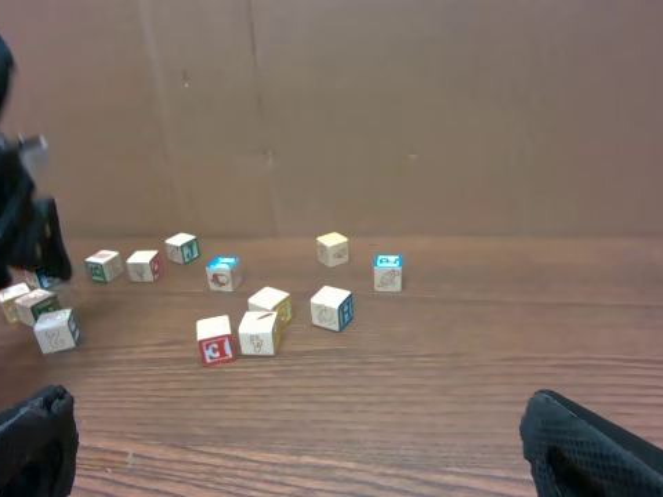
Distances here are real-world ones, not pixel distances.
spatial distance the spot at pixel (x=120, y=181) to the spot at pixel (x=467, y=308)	509 millimetres
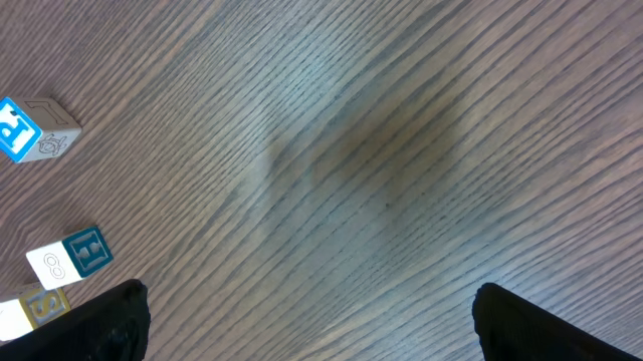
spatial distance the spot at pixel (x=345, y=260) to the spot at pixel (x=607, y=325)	178 millimetres
